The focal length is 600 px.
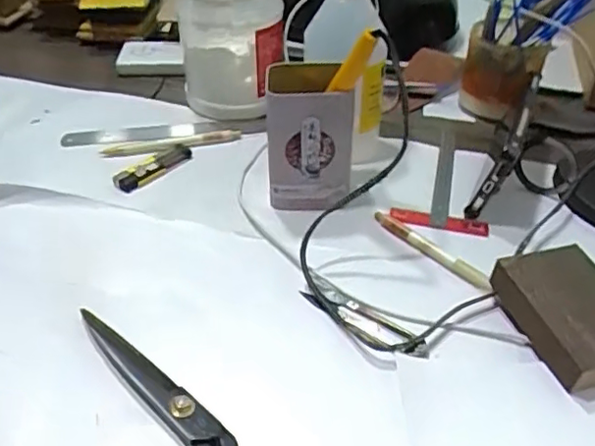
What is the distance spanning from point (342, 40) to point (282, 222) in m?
0.217

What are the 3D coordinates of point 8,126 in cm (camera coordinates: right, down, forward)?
(-32.2, -10.8, 66.8)

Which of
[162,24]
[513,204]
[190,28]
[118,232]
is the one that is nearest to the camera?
[118,232]

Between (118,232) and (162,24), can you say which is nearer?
(118,232)

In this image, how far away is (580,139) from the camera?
0.649m

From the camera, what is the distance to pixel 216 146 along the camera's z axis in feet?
2.116

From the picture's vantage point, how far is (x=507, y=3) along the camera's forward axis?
0.615 m

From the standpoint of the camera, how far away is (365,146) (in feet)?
2.030

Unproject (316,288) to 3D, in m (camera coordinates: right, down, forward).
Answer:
(0.015, 0.053, 0.484)

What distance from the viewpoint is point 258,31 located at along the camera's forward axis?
65.1cm

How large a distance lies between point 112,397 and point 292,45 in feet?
1.678

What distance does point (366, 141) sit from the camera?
622mm

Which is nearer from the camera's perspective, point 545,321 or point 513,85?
point 545,321

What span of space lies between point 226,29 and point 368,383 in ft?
1.299

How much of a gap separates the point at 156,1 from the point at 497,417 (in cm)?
64.3

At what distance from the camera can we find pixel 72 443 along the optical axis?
1.263 feet

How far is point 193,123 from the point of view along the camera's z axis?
2.232 feet

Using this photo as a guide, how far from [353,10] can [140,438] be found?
438 mm

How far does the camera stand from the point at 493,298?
0.466 metres

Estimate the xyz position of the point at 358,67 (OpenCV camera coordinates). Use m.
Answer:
(0.051, -0.128, 0.494)

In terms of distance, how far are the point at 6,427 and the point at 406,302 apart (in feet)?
0.966

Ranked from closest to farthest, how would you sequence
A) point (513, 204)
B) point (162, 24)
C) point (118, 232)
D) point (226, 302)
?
point (226, 302), point (118, 232), point (513, 204), point (162, 24)

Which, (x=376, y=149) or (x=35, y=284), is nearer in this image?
(x=35, y=284)
